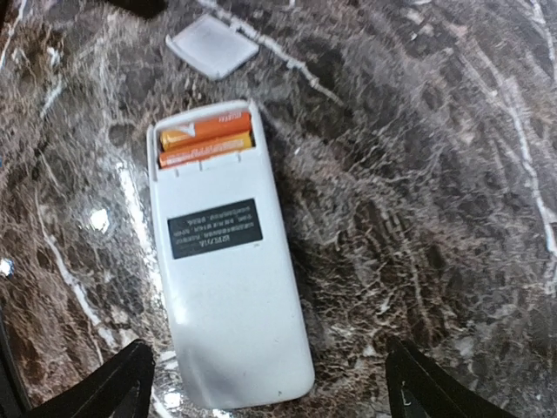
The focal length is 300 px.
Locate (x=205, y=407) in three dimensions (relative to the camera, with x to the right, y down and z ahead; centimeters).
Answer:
(-2.6, 8.0, 10.0)

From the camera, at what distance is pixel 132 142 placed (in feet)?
0.480

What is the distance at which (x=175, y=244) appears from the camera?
0.115 metres

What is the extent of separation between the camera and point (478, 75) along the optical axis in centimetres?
14.5

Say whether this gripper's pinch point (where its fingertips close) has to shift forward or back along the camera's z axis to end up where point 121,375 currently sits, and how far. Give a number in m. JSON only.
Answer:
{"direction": "back", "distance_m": 0.023}

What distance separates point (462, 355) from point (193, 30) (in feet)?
0.773

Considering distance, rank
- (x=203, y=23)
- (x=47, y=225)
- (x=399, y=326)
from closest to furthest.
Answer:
1. (x=399, y=326)
2. (x=47, y=225)
3. (x=203, y=23)

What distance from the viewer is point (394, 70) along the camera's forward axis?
0.481ft

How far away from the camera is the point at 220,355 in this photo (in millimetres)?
104

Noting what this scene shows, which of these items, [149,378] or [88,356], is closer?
[149,378]

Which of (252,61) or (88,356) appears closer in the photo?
(88,356)

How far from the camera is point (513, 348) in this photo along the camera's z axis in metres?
0.111

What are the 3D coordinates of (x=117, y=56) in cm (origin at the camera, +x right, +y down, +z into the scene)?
(-10.1, -10.1, 16.2)

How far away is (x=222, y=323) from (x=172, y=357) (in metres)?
0.040

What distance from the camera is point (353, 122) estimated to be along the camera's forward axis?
141 mm

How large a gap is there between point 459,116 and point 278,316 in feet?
0.466

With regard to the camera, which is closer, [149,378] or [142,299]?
[149,378]

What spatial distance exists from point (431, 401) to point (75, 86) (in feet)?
0.797

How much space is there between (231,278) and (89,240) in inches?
3.34

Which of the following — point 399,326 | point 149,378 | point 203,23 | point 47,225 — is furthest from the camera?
point 203,23

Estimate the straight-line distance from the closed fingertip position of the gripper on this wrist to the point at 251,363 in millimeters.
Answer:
14

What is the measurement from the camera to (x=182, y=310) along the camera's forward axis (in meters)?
0.109

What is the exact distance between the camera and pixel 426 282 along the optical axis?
0.123 m

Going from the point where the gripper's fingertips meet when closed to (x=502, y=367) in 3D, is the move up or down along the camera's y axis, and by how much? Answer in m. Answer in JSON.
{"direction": "down", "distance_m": 0.031}

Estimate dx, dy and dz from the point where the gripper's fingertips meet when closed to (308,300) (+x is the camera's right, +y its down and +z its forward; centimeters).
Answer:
(1.6, -1.3, 3.1)

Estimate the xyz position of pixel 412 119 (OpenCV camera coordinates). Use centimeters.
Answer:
(7.5, -4.7, 14.0)

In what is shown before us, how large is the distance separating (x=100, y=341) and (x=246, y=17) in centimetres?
20.4
